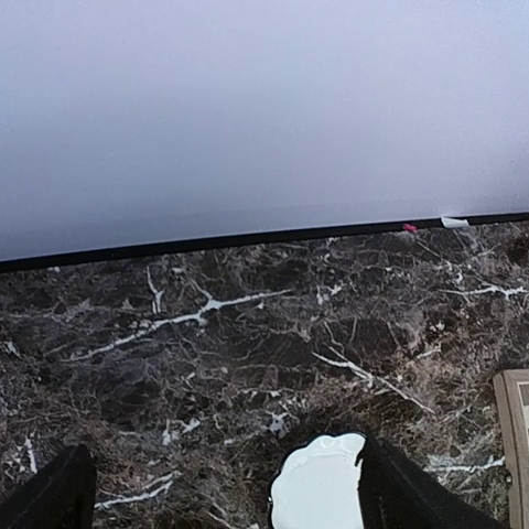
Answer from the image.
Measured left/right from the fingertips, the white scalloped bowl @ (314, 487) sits 9.1 centimetres right.
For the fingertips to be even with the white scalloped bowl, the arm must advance 14.4 centimetres.
